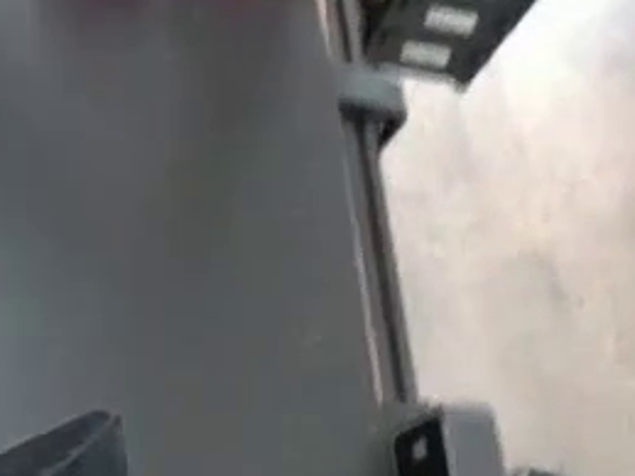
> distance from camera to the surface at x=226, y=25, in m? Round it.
0.44
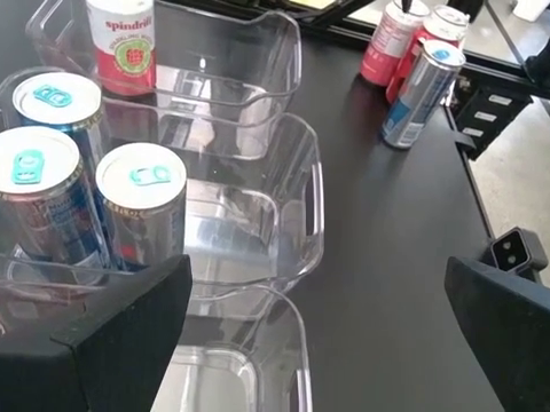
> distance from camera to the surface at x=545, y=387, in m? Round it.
0.07
